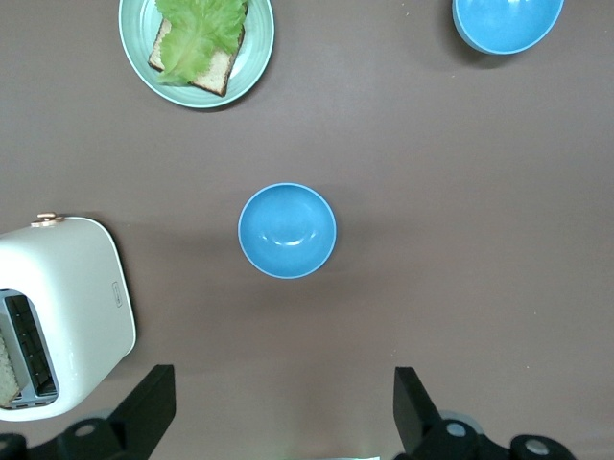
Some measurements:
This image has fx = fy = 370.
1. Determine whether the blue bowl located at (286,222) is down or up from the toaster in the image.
Up.
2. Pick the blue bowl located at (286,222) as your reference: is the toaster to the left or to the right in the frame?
Left.
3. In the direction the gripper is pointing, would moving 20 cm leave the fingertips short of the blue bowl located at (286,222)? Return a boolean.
True
